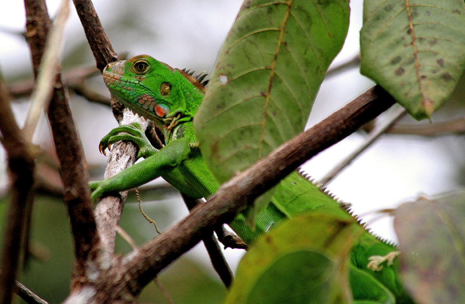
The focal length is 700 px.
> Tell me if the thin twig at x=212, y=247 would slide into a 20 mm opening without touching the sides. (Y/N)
Y
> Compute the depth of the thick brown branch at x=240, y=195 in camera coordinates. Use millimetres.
293
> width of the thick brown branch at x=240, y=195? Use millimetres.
13
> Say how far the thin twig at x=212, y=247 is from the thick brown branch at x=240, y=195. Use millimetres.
162
